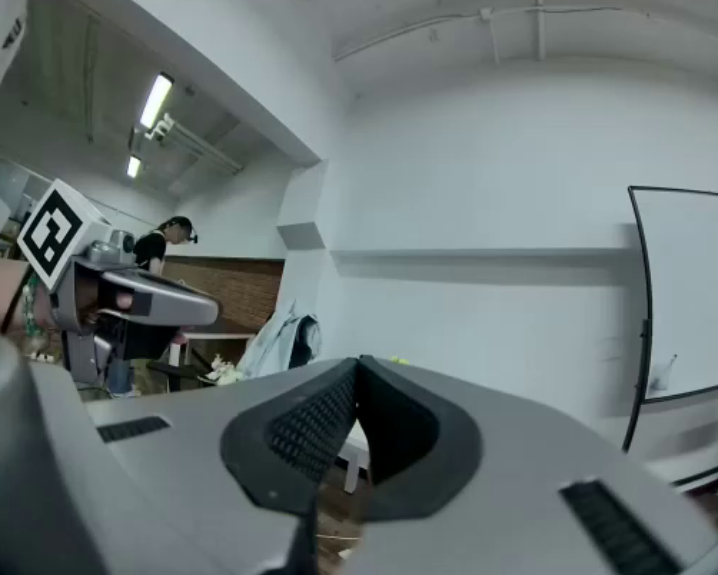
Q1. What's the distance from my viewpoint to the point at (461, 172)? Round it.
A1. 107 cm

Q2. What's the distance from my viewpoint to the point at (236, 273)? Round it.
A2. 231 cm

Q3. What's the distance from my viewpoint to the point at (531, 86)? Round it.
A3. 85 cm

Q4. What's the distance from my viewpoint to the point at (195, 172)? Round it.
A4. 330 cm

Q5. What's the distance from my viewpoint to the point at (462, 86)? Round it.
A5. 112 cm

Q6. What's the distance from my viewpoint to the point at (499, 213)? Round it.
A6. 94 cm

